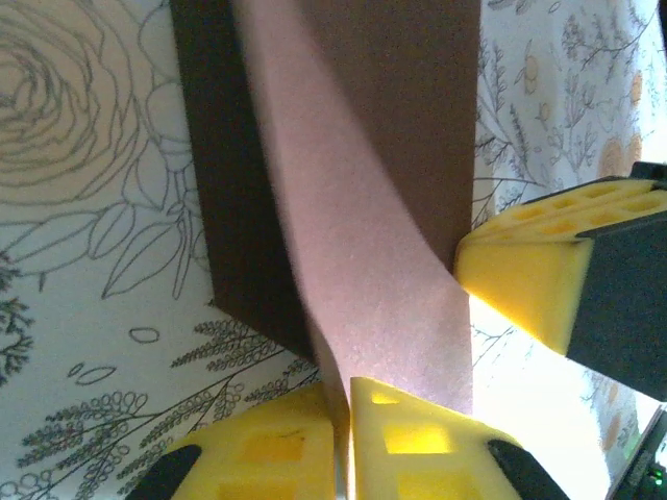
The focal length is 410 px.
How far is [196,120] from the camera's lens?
0.08 metres

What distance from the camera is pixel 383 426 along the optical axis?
2.78 inches

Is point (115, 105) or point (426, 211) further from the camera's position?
point (426, 211)

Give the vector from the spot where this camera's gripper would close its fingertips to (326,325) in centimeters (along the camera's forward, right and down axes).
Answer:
(1.2, -0.5, -1.5)

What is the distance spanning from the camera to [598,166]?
0.699 ft

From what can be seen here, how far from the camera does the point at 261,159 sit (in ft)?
0.29

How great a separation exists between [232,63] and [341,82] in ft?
0.09

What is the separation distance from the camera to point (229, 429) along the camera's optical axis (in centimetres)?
6.9

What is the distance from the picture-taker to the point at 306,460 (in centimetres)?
6.0

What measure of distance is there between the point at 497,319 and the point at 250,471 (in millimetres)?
131

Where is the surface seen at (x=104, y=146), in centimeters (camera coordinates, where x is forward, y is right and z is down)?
(6.9, -4.0, -1.8)

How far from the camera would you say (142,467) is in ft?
0.26

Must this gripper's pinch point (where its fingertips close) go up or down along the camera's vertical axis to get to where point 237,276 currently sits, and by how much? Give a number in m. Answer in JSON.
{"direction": "up", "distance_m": 0.029}

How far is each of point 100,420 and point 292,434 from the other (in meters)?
0.04

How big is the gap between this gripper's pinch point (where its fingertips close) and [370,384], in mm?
11

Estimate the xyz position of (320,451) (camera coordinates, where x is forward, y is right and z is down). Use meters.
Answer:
(0.062, -0.003, 0.031)

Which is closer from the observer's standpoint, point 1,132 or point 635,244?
point 1,132

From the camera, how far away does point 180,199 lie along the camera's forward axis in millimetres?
78

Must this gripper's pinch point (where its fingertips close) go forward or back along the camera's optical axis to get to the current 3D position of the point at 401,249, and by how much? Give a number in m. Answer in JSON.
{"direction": "forward", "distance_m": 0.027}

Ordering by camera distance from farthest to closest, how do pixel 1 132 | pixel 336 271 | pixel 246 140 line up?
pixel 336 271 → pixel 246 140 → pixel 1 132

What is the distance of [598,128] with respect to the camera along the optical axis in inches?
8.12

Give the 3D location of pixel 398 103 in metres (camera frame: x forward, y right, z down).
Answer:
(0.112, 0.017, -0.041)

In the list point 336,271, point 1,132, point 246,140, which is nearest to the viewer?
point 1,132

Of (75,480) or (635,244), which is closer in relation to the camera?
(75,480)

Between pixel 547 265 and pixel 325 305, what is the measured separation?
62mm

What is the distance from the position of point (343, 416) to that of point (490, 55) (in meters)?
0.12

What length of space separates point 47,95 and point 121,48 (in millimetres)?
14
